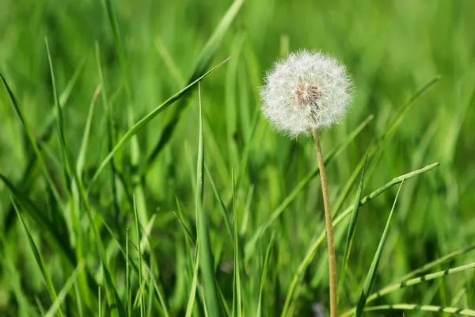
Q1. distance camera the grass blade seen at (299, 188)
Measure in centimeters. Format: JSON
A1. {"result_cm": 48.3}

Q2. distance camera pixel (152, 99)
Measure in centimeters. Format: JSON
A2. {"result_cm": 67.9}

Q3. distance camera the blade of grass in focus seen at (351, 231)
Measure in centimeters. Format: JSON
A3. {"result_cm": 40.2}

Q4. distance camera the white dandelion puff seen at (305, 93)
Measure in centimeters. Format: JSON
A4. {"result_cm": 40.5}

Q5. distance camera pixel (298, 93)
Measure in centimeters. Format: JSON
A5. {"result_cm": 40.7}

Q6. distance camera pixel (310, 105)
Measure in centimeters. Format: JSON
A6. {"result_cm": 40.3}

